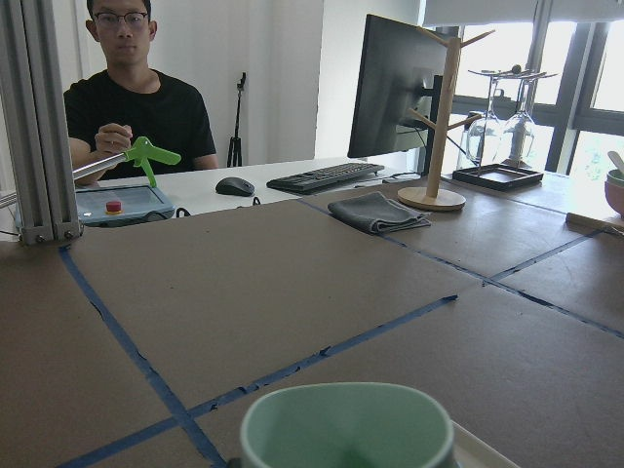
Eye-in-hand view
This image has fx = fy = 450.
How far is the spot at (109, 132) from where the picture was taken? Roughly is fine.
The depth is 1035 mm.
Compare the depth of the spot at (148, 281) and the spot at (409, 332); which is closer to the camera?
The spot at (409, 332) is closer.
Less than 100 mm from the camera: is that where the spot at (71, 435) is? Write 1 for yes and 0 for no.
0
Please report the distance between the lens and the spot at (553, 448). Roughly is fine.
Estimated at 305 mm.
Could you estimate how far the spot at (558, 329) is from the camera? Roughly is fine.
Depth: 453 mm.
